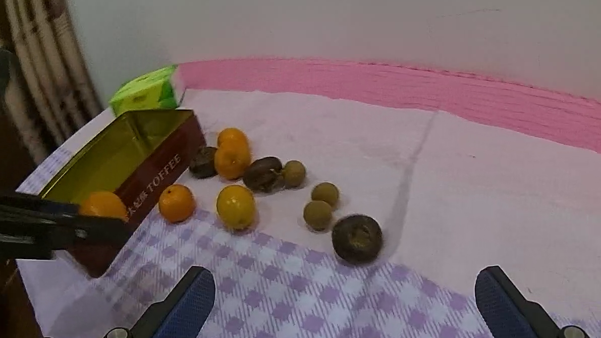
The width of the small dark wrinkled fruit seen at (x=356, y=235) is 0.04 metres.
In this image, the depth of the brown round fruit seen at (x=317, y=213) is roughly 0.26 metres.
